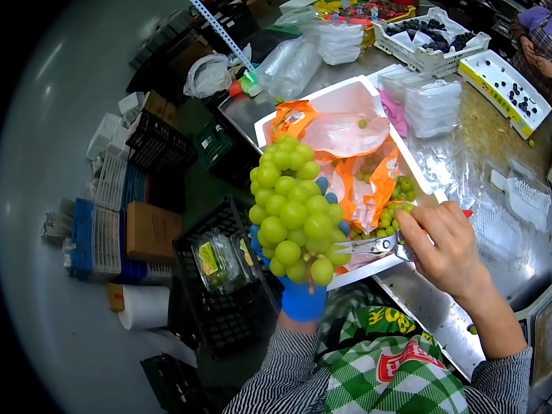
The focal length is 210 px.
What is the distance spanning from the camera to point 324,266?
19.7 cm

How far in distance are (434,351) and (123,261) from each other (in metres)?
2.219

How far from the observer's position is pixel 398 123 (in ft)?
1.808

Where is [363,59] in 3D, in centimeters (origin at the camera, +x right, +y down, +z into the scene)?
(35.9, -67.4, 72.2)

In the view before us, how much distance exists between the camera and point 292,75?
694mm

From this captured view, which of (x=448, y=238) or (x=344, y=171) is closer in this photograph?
(x=448, y=238)

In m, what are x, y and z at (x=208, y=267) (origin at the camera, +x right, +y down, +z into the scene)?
(-0.244, 0.209, 0.704)

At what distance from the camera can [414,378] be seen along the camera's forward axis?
0.127 metres

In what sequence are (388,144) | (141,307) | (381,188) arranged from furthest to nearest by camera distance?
1. (141,307)
2. (388,144)
3. (381,188)

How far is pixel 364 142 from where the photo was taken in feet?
1.609

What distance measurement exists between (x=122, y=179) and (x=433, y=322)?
273.8 centimetres

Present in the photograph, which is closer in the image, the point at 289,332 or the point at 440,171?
the point at 289,332

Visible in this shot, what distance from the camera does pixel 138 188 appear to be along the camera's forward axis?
7.247 feet

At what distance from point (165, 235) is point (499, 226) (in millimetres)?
2437

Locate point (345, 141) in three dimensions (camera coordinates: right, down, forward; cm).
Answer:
(20.2, -19.6, 58.2)

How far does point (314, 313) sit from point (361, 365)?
0.107 metres

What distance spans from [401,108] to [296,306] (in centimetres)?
63.9

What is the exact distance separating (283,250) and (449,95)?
58.2 cm

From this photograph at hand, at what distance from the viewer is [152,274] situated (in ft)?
6.254

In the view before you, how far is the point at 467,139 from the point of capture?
44.4 cm

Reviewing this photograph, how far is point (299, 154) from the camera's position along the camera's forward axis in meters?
0.246

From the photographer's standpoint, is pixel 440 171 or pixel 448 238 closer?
pixel 448 238

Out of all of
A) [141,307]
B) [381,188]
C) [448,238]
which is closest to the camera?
[448,238]
